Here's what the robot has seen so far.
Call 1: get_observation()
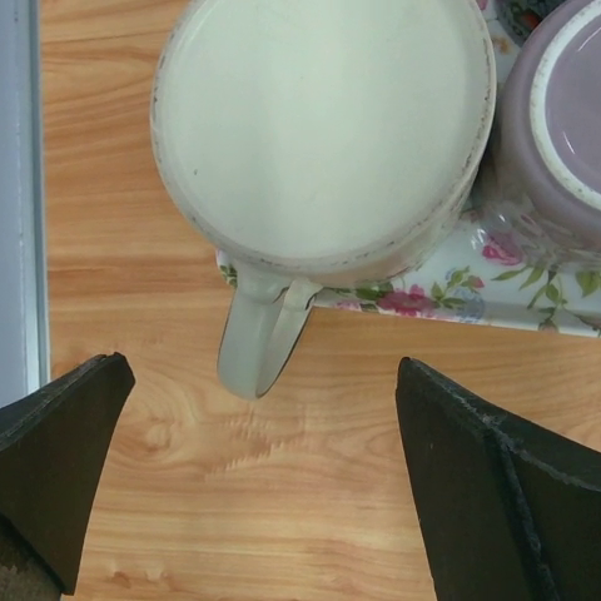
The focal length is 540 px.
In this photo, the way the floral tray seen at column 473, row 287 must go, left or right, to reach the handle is left.
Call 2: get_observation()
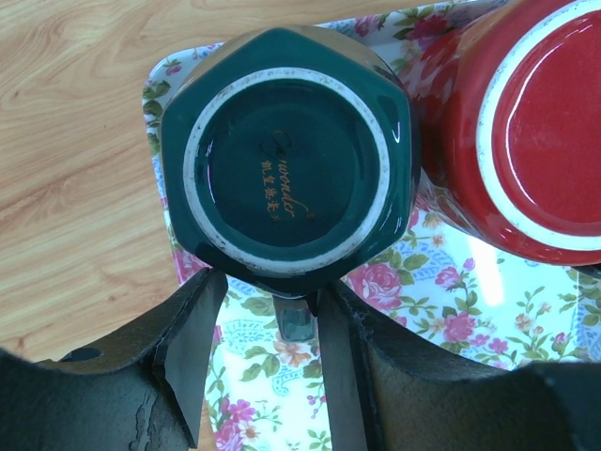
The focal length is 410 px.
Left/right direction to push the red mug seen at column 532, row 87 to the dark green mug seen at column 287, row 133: left.
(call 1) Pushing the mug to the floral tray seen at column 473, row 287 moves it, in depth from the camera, farther
